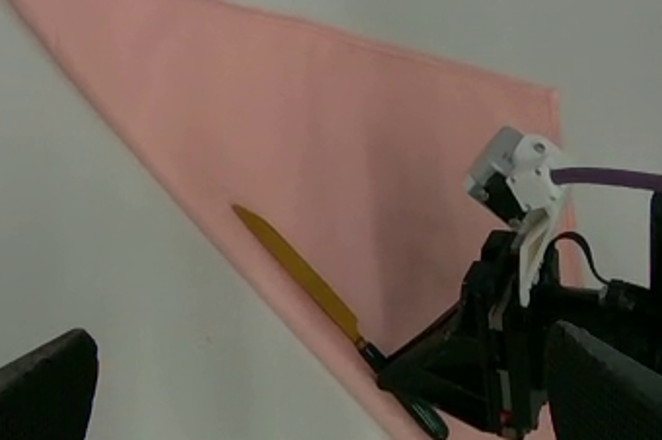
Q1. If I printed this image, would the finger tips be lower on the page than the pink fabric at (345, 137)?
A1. yes

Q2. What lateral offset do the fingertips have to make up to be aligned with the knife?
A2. left 0.9 cm

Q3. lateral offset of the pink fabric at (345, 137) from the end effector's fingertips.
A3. right 2.0 cm

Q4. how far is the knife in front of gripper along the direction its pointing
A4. around 20.4 cm

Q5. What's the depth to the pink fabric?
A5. around 52.7 cm

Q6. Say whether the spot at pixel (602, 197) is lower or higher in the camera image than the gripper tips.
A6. higher

